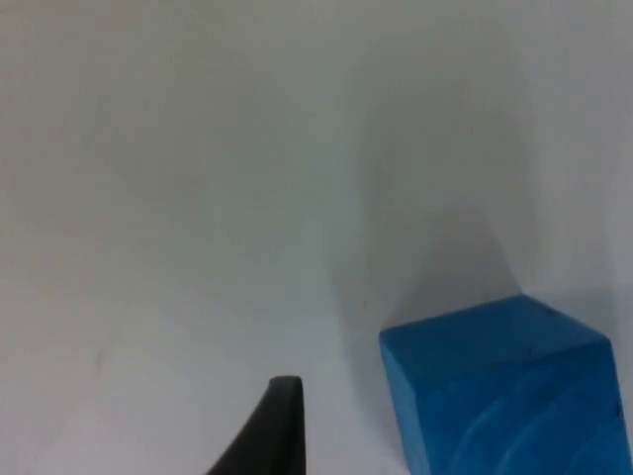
the spot at pixel 272,27 camera range	19.1 cm
depth reading for the spot at pixel 239,261	19.5 cm
distance camera to the spot at pixel 612,70	19.9 cm
Euclidean the spot at pixel 601,268–the spot at pixel 541,221	2.6 cm
viewer distance to the spot at pixel 541,221	20.1 cm
